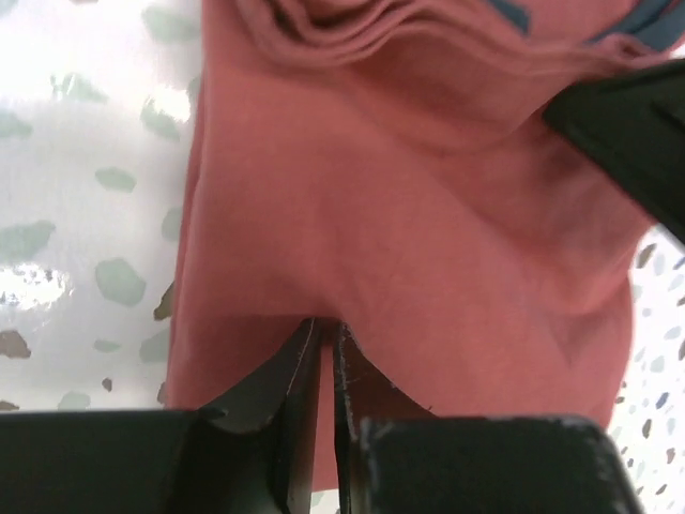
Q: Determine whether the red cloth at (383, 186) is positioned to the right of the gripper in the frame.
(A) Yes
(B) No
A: A
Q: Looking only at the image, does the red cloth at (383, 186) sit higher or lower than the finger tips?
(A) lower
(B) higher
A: B
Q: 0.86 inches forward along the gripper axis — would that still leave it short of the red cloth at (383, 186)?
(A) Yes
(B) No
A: A
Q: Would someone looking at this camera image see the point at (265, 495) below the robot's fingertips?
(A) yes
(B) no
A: A
